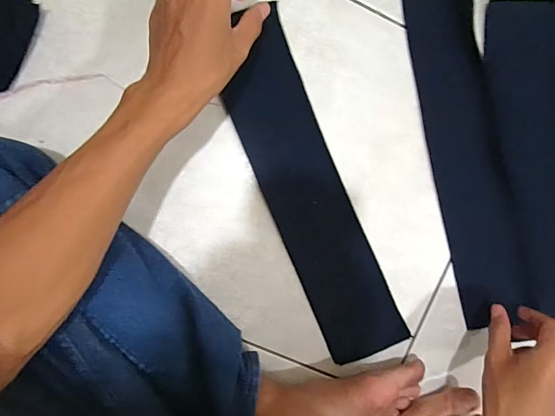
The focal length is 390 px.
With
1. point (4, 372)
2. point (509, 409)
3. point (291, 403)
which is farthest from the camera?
point (291, 403)

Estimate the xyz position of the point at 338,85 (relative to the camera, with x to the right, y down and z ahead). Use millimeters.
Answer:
(68, -136, 422)

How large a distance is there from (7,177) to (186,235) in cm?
16.6

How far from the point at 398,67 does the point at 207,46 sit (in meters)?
0.224

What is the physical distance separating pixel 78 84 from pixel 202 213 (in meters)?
0.184

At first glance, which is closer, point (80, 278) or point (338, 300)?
point (80, 278)

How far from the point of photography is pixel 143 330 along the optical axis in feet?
1.202

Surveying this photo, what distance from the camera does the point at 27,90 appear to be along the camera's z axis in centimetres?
41.1

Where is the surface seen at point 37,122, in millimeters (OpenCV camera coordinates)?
(-246, -89, 414)

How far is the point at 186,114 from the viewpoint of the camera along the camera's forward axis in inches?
12.36

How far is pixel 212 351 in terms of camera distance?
391 millimetres

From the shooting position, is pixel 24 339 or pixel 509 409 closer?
pixel 24 339

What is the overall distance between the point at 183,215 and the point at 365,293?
22.3cm

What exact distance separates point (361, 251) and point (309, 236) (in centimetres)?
6.3

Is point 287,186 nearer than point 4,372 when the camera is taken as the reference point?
No

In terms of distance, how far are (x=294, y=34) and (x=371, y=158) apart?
0.159 metres

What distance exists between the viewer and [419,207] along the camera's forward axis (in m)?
0.438

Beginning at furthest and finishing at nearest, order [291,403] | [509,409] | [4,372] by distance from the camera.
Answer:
[291,403] → [509,409] → [4,372]

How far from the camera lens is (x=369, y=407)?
396 millimetres

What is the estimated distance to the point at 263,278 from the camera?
437 mm

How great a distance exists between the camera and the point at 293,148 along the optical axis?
42.6cm

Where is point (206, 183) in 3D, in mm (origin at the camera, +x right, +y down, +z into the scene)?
(-75, -27, 423)

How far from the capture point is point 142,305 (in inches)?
14.58
